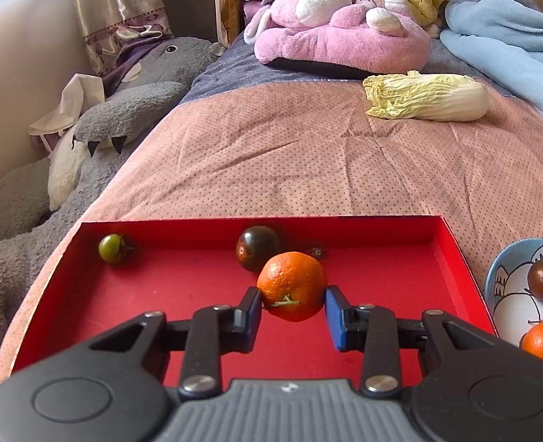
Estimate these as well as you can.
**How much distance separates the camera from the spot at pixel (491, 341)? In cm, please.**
6.6

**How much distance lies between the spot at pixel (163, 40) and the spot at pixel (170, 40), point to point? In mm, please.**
32

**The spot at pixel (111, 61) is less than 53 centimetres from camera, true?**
no

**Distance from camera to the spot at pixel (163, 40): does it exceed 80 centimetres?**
yes

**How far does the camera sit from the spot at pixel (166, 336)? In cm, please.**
9.2

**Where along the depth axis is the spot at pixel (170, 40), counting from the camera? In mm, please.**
1141

